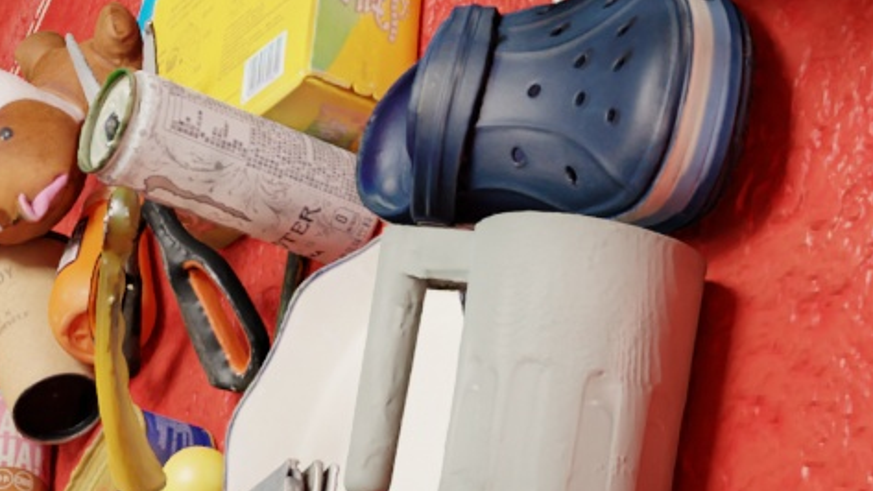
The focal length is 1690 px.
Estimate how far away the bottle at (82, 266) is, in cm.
108.1
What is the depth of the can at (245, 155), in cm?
83.8
